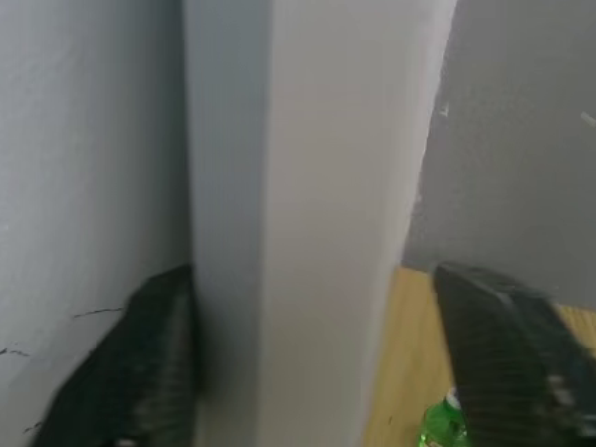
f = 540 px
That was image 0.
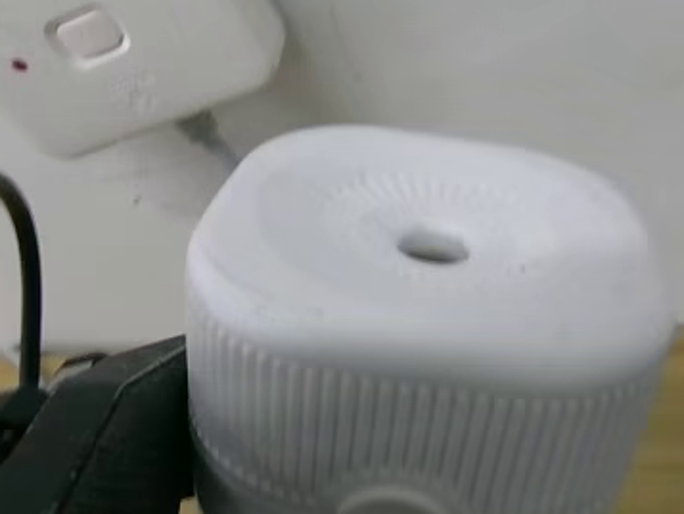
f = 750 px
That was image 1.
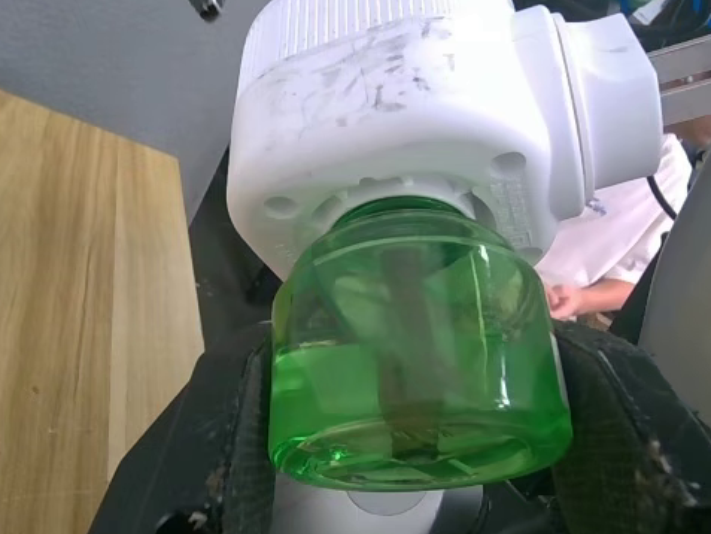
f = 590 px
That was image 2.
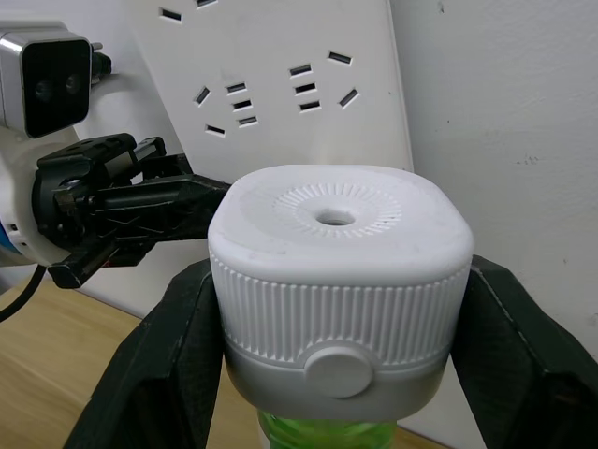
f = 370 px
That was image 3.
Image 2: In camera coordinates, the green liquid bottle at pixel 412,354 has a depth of 7 cm.
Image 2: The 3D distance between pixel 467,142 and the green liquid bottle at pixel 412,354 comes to 3 cm.
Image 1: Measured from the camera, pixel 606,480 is 8 cm away.
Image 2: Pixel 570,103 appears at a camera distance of 9 cm.
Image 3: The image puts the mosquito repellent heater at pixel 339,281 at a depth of 6 cm.
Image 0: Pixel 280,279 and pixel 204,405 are 3 cm apart.
